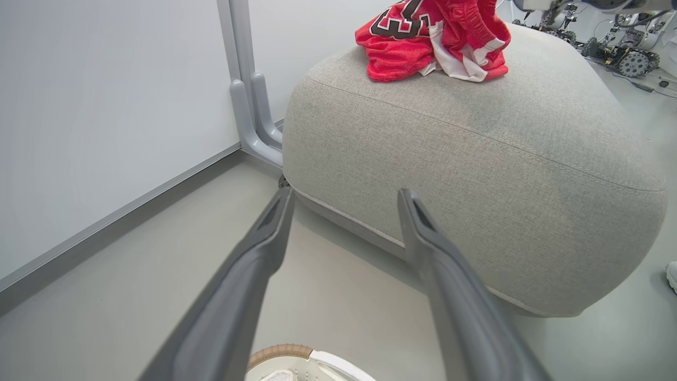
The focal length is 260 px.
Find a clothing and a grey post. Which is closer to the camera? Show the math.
Clothing: pixel (413, 47), depth ≈ 35.9 cm
Grey post: pixel (248, 90), depth ≈ 64.6 cm
Comparison: 35.9 < 64.6
Answer: clothing
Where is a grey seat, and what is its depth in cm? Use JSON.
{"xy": [475, 174], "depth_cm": 32.0}
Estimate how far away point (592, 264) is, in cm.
29.8
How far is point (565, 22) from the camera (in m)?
2.420
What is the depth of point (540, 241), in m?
0.311
